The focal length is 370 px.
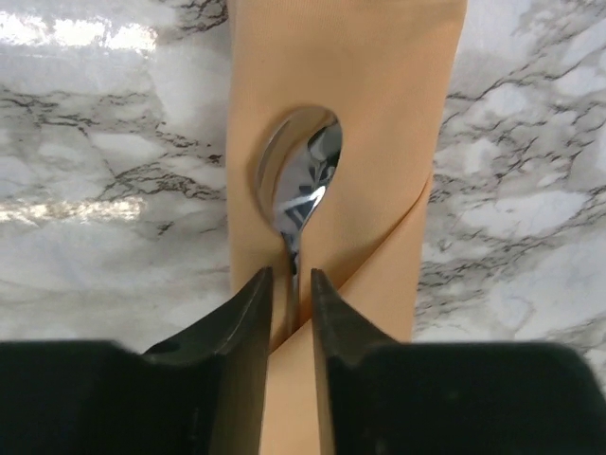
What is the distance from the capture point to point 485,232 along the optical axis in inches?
7.53

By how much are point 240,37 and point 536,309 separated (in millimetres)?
222

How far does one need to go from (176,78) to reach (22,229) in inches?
3.28

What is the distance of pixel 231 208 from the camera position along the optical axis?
143 millimetres

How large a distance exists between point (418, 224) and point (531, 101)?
0.249 ft

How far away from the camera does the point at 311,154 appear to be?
134 mm

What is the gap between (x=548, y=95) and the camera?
0.168 metres

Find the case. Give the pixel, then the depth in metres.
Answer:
(350, 85), 0.137 metres

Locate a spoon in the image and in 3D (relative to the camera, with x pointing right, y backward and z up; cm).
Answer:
(298, 174), at (-0.3, -13.6, 2.1)

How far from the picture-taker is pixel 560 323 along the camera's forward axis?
0.235 m

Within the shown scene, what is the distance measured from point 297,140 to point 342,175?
28mm

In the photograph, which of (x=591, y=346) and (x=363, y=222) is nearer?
(x=363, y=222)

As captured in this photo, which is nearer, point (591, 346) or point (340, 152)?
point (340, 152)

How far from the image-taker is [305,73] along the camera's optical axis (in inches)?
5.13

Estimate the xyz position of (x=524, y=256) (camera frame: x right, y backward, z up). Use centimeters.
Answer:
(12.1, -20.4, -1.4)

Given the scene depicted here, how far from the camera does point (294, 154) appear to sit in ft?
0.436

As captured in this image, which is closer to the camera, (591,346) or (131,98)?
(131,98)

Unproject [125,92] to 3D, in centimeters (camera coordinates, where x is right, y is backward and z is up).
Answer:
(-6.4, -13.0, 4.9)

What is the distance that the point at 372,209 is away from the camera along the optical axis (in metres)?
0.158
